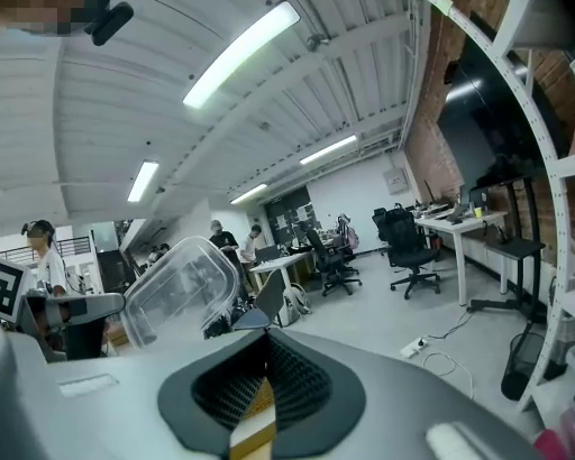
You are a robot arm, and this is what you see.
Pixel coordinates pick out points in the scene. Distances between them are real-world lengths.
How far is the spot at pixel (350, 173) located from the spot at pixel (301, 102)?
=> Around 2.65 m.
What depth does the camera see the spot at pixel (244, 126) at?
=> It's 2.32 m away.
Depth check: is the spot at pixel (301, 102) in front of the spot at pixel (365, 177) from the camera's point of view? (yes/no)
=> Yes.
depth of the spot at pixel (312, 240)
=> Close to 2.48 m.
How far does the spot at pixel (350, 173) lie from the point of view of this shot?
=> The camera is 4.39 m from the spot at pixel (350, 173).
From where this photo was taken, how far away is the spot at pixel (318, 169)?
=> Somewhere near 4.51 m.
